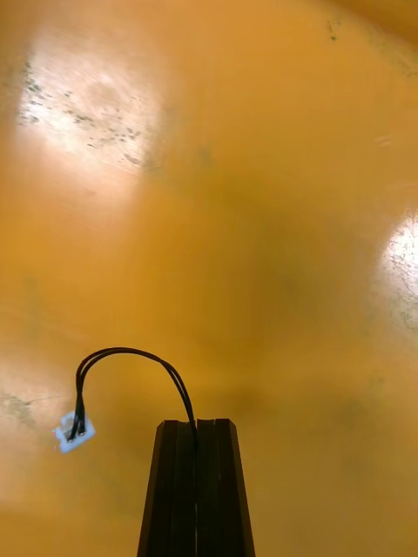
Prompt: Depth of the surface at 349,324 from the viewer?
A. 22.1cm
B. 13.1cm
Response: B

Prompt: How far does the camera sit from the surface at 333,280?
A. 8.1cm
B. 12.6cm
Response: B

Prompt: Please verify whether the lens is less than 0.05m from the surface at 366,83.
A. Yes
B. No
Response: B

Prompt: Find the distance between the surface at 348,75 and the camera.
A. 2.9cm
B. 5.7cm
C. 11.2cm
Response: C

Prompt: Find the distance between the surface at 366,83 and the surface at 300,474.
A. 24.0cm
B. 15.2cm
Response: B

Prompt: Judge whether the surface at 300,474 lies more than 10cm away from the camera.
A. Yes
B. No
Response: A

